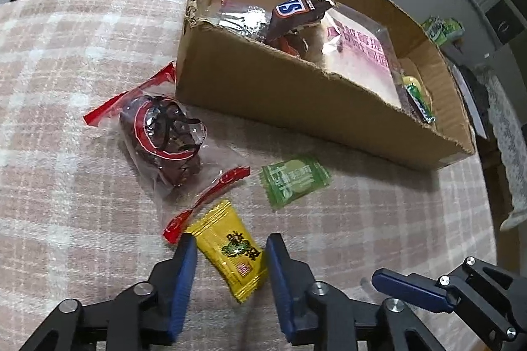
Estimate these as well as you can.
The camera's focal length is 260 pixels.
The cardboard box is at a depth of 4.9 inches.
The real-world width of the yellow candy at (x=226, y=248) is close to 1.0 inches.
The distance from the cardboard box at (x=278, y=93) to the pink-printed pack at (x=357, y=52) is 3.8 inches.
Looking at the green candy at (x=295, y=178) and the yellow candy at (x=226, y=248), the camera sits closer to the yellow candy.
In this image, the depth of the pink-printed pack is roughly 6.4 inches.
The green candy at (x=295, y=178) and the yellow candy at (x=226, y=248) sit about 2.3 inches from each other.
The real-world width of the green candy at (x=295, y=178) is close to 0.9 inches.
